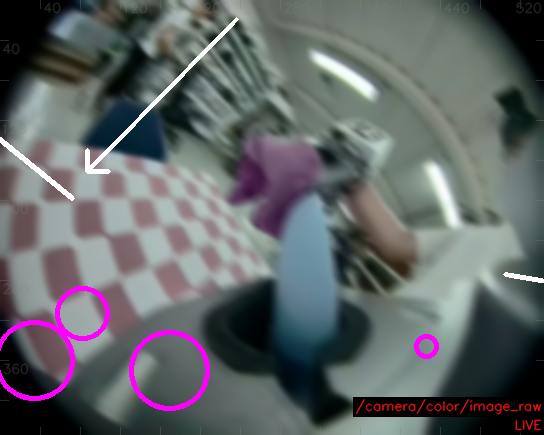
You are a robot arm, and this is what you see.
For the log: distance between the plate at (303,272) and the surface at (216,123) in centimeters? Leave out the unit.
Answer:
397.8
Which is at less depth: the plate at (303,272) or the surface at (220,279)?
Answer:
plate at (303,272)
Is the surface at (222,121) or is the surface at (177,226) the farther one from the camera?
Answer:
surface at (222,121)
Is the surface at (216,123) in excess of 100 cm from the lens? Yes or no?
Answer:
Yes.
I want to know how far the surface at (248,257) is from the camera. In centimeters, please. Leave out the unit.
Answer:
53.1
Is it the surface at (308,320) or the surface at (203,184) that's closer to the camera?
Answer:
surface at (308,320)
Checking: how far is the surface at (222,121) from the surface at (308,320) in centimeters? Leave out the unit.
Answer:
401.5
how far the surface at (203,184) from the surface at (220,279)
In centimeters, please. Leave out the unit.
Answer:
41.8
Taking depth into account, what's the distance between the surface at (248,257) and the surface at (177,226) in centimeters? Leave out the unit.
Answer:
30.5
